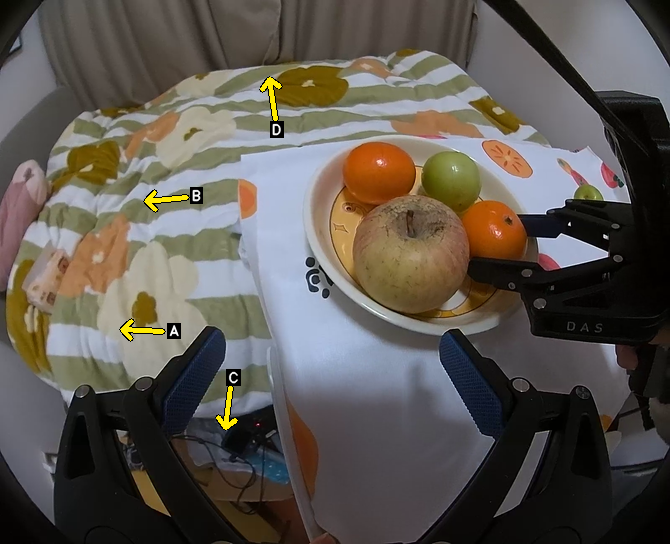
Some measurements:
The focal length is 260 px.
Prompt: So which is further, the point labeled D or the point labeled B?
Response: point labeled D

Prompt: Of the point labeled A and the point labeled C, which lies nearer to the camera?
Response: point labeled A

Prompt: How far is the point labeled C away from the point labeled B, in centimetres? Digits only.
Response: 58.1

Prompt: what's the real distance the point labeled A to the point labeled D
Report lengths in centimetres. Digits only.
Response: 88.8

